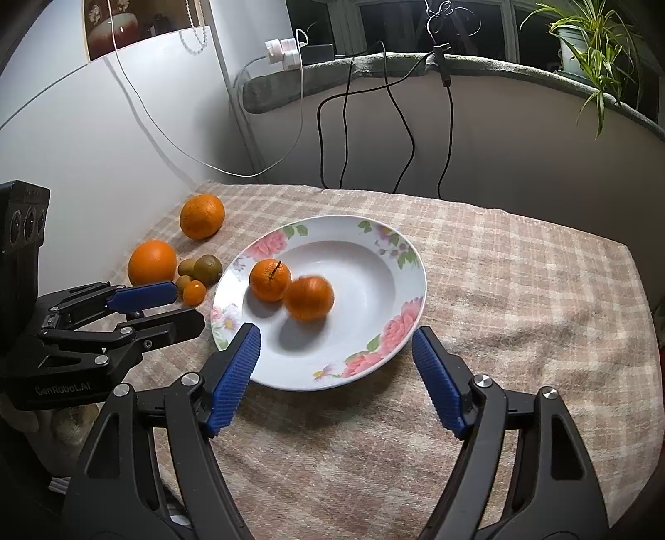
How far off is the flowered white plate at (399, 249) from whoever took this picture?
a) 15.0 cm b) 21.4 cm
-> b
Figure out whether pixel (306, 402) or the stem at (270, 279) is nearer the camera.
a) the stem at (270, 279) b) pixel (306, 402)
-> b
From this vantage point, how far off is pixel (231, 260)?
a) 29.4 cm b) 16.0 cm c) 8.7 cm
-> a
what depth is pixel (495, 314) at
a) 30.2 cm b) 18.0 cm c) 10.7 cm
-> b
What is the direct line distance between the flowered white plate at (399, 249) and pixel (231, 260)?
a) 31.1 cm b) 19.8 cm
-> b
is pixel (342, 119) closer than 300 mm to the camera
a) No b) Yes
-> a
